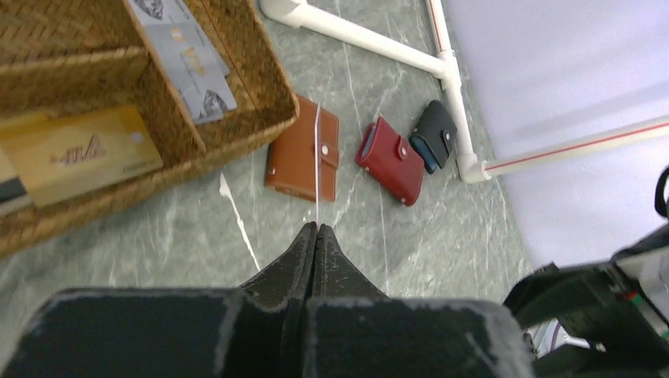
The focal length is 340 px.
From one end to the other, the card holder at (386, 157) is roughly 10.5 cm.
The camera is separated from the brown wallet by 33.9 cm.
